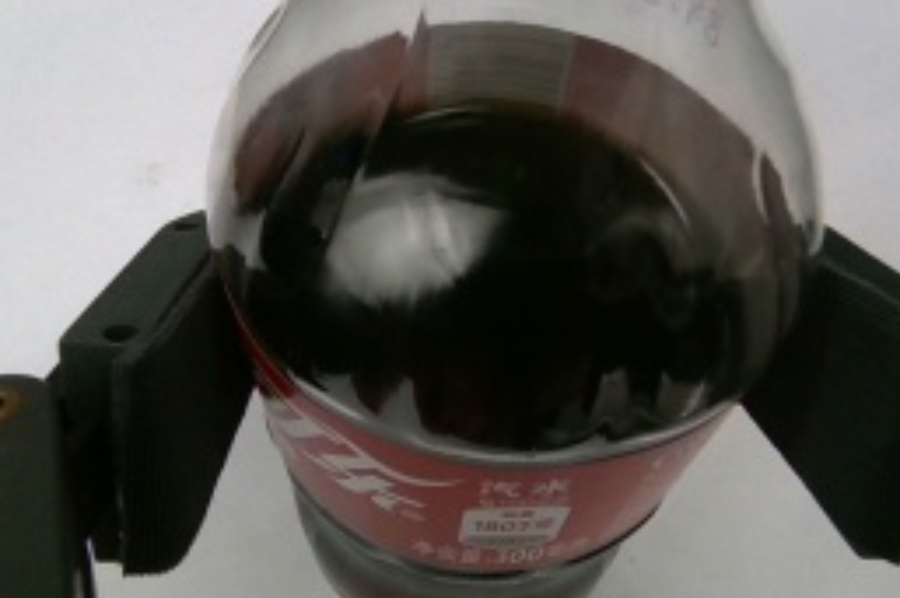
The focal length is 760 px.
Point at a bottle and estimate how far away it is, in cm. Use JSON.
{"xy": [513, 222], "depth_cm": 6.5}
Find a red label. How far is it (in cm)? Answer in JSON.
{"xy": [464, 515], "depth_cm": 7.9}
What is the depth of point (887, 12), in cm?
30.6
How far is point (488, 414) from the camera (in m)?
0.068
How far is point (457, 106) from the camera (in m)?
0.065
